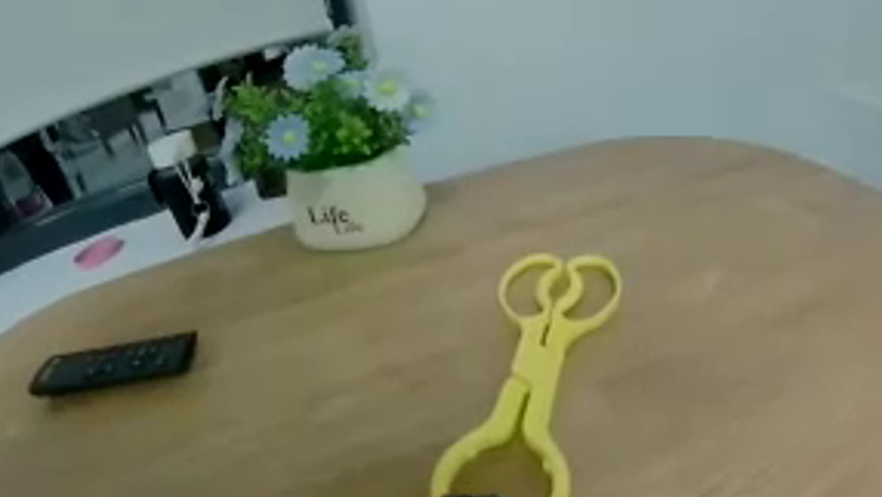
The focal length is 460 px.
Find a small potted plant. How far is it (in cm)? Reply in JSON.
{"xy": [337, 115], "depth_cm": 33.0}
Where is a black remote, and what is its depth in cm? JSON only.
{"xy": [146, 359], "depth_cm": 29.5}
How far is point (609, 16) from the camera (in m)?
0.602
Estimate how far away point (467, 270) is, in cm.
35.5
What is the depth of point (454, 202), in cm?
45.9
